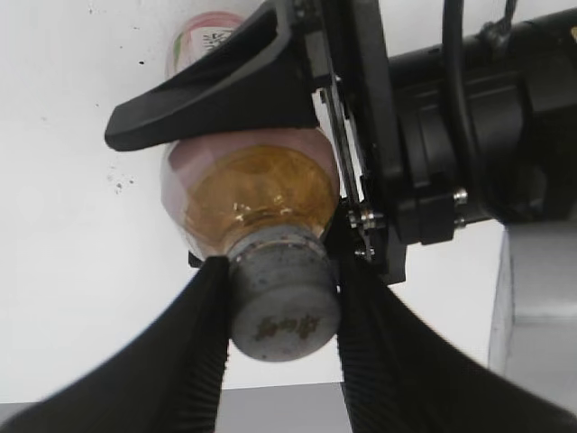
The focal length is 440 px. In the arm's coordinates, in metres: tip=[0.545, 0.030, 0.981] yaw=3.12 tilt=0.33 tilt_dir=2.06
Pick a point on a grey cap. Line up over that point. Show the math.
Grey cap: pixel (280, 301)
Going straight down, the gripper lands at: (286, 292)
Gap right in the image ≈ -0.003 m
Gap up in the image ≈ 0.010 m (as if seen from straight overhead; perspective puts the point's pixel below the landing spot)
Image right, in the arm's axes = (cos(yaw), sin(yaw)) = (cos(3.12), sin(3.12)) = (-1.000, 0.022)
Image up, in the arm's axes = (-sin(yaw), cos(yaw)) = (-0.022, -1.000)
Move = gap right * image right + gap up * image up = -0.003 * (-1.000, 0.022) + 0.010 * (-0.022, -1.000) = (0.003, -0.010) m
New position = tip + move = (0.545, 0.030) + (0.003, -0.010) = (0.548, 0.020) m
Distance to move = sqrt(0.003^2 + (-0.010)^2) = 0.010 m
Lined up before the move (within 0.02 m)? 0.010 < 0.02, so yes
